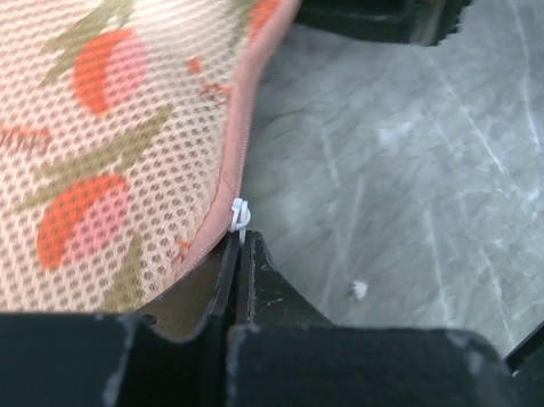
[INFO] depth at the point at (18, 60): 12.9 cm
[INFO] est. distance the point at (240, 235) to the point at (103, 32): 7.6 cm
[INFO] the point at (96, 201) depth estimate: 12.5 cm
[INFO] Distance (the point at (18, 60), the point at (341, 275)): 15.5 cm
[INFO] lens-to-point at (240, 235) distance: 13.6 cm
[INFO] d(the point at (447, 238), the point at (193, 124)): 15.9 cm
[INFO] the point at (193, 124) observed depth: 13.2 cm
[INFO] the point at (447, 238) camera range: 23.4 cm
